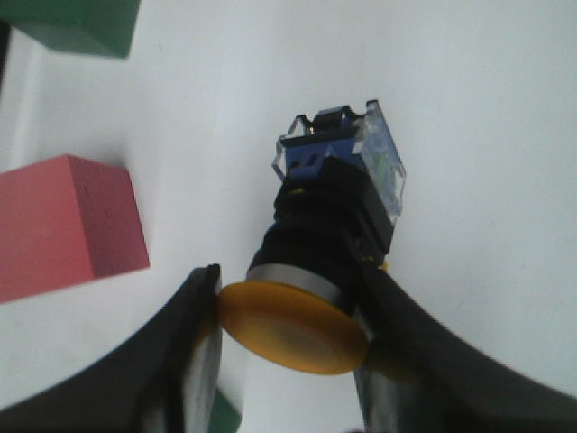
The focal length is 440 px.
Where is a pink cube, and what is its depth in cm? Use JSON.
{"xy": [70, 230], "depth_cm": 20.2}
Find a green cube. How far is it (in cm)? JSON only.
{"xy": [73, 26], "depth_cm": 22.1}
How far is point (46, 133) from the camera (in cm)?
27.1
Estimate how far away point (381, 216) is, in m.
0.132
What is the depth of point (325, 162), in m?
0.126
